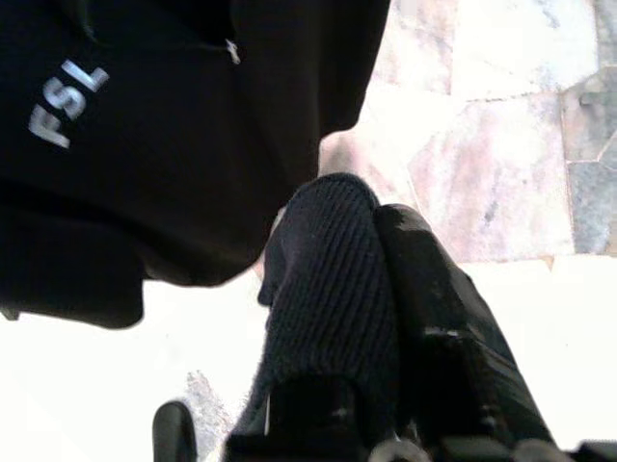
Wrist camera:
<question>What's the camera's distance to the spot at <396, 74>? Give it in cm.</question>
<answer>87.5cm</answer>
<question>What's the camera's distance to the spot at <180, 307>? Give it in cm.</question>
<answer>72.2cm</answer>
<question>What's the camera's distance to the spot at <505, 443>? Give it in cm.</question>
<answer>6.0cm</answer>
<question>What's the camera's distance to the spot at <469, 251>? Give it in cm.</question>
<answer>73.0cm</answer>
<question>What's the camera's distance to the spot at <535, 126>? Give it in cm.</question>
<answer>80.4cm</answer>
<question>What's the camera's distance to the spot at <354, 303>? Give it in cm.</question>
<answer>5.9cm</answer>
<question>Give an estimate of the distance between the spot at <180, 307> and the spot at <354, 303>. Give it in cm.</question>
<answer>71.9cm</answer>
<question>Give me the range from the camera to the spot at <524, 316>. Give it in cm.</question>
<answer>68.2cm</answer>
